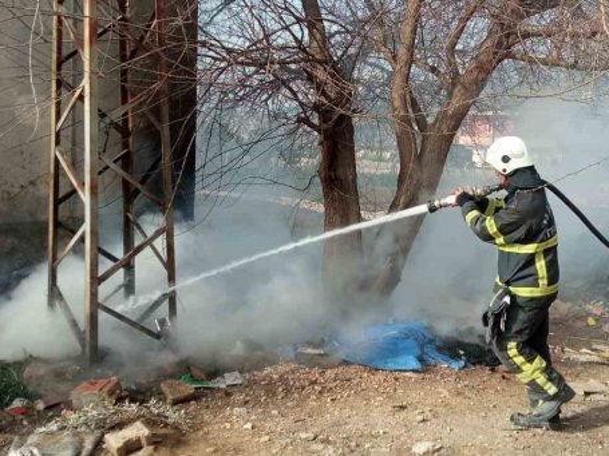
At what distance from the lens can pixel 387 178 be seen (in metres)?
11.0

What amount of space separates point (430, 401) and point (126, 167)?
10.1ft

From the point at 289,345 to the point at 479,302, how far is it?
286 centimetres

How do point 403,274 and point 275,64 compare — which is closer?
point 275,64

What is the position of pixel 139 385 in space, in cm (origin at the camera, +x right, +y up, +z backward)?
(-116, -112, -554)

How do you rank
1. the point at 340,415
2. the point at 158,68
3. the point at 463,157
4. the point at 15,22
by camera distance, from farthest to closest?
the point at 463,157 → the point at 15,22 → the point at 158,68 → the point at 340,415

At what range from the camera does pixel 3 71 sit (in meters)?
7.25

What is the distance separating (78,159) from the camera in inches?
300

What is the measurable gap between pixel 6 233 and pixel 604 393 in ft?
18.1

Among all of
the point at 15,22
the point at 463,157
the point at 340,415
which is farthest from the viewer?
the point at 463,157

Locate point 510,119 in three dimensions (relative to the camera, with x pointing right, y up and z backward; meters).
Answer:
(3.26, 1.72, -11.83)

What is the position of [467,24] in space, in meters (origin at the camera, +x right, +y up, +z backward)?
(1.42, 1.78, -6.56)

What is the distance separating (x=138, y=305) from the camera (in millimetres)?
6782

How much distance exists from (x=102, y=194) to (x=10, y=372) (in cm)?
266

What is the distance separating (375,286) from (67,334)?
272cm

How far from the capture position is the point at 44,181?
24.9ft

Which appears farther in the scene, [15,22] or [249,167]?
[249,167]

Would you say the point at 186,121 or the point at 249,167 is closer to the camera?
the point at 186,121

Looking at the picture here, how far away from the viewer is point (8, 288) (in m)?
7.16

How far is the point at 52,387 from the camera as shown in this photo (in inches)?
217

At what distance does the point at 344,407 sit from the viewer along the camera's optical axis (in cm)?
525

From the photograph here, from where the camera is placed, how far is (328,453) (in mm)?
4413

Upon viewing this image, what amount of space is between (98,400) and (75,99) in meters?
2.10
